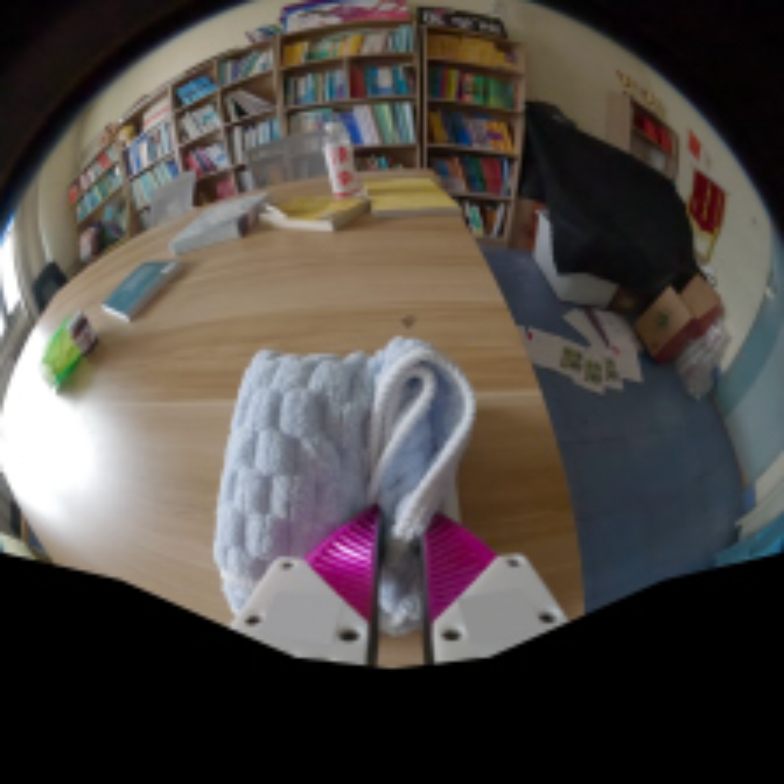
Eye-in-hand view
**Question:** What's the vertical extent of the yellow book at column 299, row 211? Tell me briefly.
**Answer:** I'd say 4.2 cm.

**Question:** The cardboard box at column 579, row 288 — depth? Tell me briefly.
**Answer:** Its depth is about 139.8 cm.

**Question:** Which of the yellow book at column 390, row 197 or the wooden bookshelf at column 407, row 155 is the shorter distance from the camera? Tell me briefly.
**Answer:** Pretty sure it's the yellow book.

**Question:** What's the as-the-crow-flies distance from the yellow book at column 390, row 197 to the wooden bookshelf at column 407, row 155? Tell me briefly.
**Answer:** approx 140.2 cm

